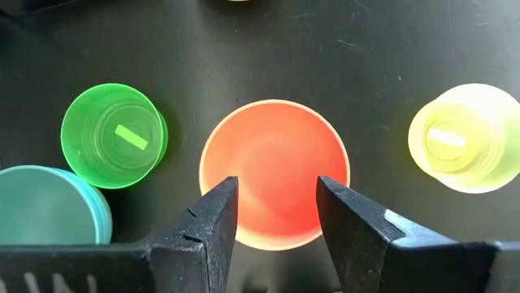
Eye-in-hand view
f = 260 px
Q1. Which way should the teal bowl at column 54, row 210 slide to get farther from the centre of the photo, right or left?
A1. Left.

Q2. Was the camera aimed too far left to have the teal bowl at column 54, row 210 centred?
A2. No.

